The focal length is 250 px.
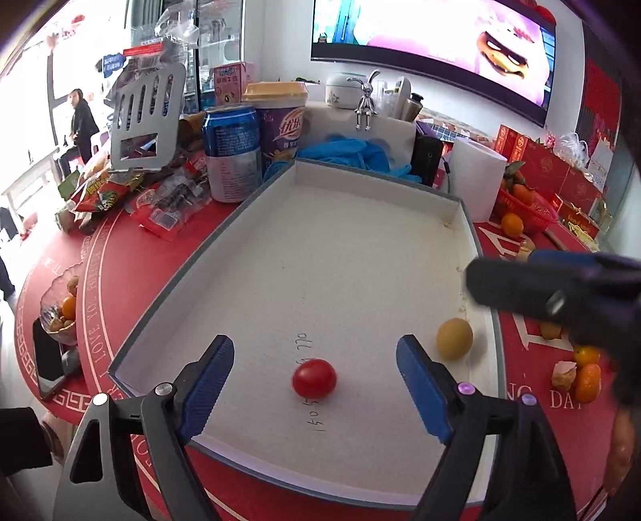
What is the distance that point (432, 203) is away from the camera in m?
0.255

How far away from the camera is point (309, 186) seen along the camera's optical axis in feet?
0.954

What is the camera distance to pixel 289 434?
110 millimetres

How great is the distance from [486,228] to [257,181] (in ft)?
1.002

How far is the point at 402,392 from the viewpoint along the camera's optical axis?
0.128 meters

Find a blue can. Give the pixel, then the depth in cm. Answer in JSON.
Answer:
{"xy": [230, 154], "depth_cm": 22.1}

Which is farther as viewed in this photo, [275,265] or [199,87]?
[199,87]

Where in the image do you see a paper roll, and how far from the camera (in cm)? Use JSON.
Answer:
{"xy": [476, 180], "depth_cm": 24.2}

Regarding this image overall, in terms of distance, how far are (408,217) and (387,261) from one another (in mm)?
88

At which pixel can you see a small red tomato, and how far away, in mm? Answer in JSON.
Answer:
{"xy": [315, 378], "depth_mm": 115}

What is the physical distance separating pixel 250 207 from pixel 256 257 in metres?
0.045

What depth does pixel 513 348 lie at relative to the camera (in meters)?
0.148

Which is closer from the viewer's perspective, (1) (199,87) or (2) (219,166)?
(2) (219,166)

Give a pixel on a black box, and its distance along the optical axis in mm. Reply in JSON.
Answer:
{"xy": [428, 158], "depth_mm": 276}

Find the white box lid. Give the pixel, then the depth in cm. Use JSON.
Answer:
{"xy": [360, 249], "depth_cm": 21.7}

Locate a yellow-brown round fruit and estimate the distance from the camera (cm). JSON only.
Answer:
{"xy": [453, 339], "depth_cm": 13.4}

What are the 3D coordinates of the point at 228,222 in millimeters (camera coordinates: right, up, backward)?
(-67, 40, -182)

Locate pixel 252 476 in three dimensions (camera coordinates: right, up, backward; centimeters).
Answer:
(-2.5, -8.2, -7.2)

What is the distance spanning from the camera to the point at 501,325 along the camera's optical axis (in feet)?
0.543

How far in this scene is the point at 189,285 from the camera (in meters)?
0.150

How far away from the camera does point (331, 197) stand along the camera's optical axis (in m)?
0.278

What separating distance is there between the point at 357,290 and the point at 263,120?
213mm

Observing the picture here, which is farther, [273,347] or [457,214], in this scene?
[457,214]
